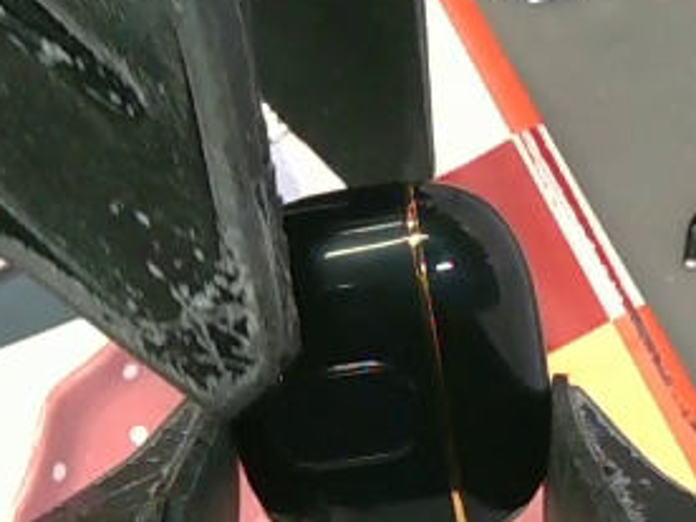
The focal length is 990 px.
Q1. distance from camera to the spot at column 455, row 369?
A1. 5 inches

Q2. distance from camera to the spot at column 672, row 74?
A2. 19 inches

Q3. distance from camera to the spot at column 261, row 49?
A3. 7 inches

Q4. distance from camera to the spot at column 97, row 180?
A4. 4 inches

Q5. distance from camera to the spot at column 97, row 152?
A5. 4 inches

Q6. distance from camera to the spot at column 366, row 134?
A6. 7 inches

